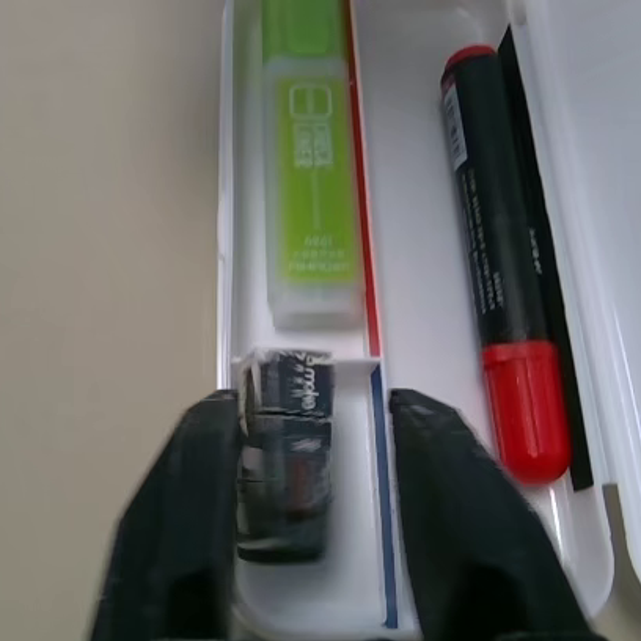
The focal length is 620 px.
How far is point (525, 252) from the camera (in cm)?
15.8
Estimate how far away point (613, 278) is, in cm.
15.4
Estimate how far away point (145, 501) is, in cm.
8.8
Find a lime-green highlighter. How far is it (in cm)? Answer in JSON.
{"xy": [311, 197], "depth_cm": 16.3}
